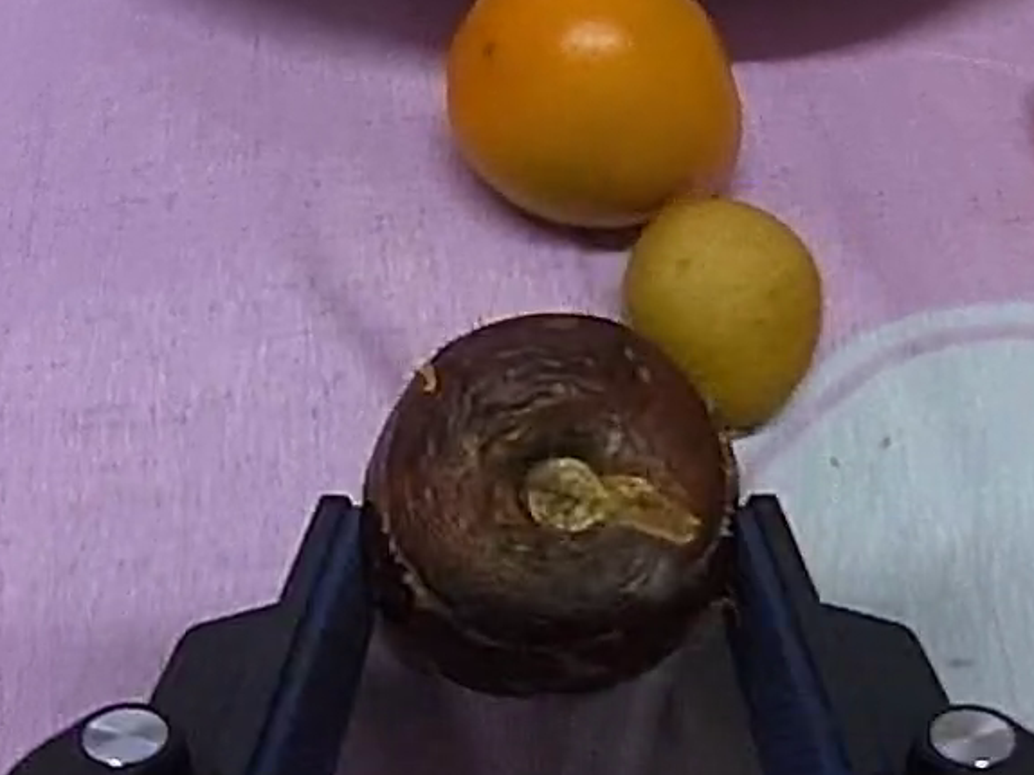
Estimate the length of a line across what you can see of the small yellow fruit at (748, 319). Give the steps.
True span ≈ 2.7 cm
Edges: (657, 214), (801, 380)
Span in pixels = √((801 - 657)² + (380 - 214)²) = 220 px
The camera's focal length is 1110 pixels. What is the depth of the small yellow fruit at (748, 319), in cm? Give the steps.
Distance = focal length · true span / span in pixels = 1110 · 2.7 / 220 = 13.6 cm
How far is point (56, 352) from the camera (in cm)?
14.2
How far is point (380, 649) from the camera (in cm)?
12.2
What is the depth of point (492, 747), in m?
0.117
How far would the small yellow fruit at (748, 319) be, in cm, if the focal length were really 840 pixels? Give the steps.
Distance = focal length · true span / span in pixels = 840 · 2.7 / 220 = 10.3 cm
